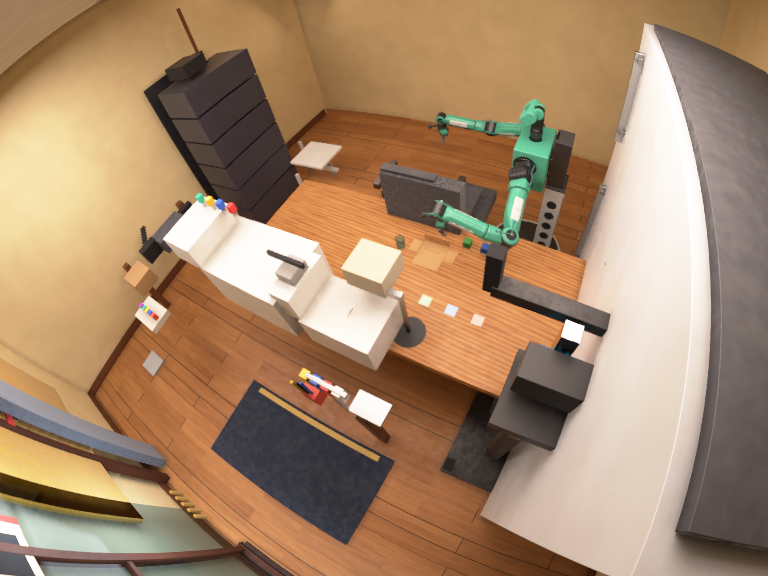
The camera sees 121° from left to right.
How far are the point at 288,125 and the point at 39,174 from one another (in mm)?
2989

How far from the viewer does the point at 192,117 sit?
7.812ft

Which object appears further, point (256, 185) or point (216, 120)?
point (256, 185)

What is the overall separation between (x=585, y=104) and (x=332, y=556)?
4.370 metres

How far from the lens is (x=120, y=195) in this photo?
257.7 centimetres

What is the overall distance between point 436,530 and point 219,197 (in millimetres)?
3463

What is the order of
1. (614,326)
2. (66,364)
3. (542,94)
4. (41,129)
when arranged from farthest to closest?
(542,94)
(66,364)
(41,129)
(614,326)

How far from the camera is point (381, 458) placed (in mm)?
2201

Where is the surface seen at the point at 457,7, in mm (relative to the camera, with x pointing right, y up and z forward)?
(709, 2706, 2742)

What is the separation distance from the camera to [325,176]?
151.59 inches

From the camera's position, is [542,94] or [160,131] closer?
[160,131]

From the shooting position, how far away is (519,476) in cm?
133.1

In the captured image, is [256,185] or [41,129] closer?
[41,129]

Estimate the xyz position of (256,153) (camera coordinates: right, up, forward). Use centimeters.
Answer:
(-117.4, 123.8, 306.2)

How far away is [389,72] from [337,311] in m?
3.370

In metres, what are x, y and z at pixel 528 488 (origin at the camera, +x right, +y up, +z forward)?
(0.496, -0.688, 1.053)

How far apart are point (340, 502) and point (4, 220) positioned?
10.613 feet

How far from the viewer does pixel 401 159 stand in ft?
12.477

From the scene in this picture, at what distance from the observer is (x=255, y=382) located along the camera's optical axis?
2634 millimetres

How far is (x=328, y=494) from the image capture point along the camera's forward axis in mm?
2111

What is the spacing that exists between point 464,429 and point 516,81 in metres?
3.270

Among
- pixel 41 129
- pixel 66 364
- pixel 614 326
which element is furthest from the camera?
pixel 66 364

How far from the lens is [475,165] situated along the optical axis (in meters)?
3.578
